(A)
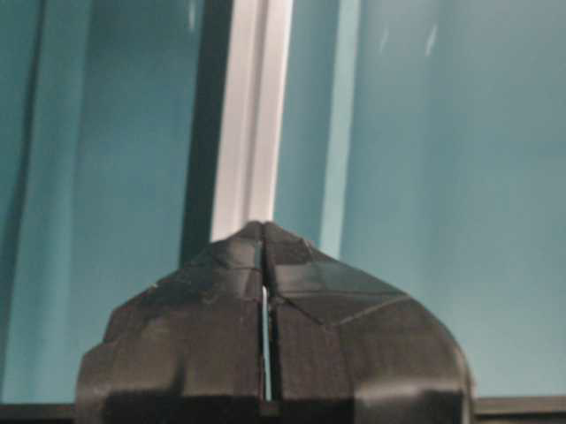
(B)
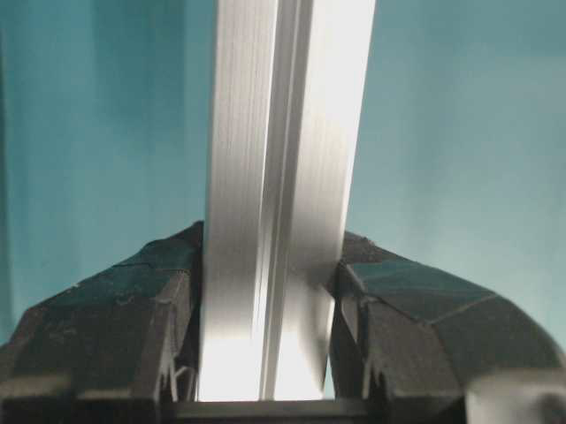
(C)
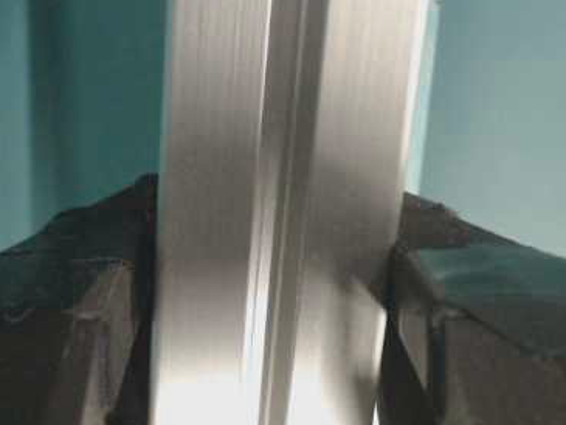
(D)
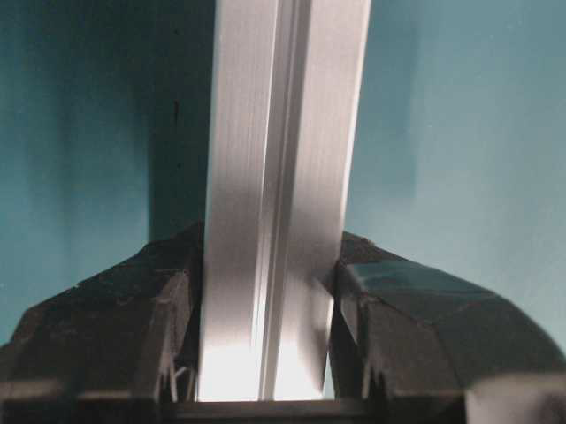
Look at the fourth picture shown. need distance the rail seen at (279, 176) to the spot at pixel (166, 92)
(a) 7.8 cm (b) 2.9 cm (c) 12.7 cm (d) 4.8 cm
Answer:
(d) 4.8 cm
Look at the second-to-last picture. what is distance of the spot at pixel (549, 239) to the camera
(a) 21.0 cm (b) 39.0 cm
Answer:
(a) 21.0 cm
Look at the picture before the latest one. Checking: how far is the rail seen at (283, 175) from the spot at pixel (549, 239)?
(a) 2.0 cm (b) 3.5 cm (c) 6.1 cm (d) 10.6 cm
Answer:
(d) 10.6 cm
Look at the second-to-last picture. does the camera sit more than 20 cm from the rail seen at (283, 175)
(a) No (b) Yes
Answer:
(a) No
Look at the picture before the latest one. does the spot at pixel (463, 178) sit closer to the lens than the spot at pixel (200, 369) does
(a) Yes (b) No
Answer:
(b) No
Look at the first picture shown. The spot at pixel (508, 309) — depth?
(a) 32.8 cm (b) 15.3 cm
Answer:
(a) 32.8 cm
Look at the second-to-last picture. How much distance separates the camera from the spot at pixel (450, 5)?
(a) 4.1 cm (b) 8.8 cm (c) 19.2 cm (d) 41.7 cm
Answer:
(c) 19.2 cm
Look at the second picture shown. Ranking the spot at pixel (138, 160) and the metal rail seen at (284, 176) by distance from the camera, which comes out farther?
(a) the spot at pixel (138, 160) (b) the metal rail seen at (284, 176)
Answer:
(a) the spot at pixel (138, 160)
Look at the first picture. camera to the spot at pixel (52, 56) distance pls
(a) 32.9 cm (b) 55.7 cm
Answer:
(a) 32.9 cm
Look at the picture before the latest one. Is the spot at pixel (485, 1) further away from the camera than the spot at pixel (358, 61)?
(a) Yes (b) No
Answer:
(a) Yes
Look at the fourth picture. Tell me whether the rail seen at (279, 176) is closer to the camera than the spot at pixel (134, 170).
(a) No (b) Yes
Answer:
(b) Yes
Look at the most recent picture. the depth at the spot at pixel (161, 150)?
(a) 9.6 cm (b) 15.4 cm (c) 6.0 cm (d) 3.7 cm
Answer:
(b) 15.4 cm
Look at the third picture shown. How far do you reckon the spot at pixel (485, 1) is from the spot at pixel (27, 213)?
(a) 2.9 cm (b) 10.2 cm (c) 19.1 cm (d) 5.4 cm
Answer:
(b) 10.2 cm
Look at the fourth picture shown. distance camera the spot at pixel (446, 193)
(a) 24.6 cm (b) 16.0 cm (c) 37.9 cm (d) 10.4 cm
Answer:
(b) 16.0 cm
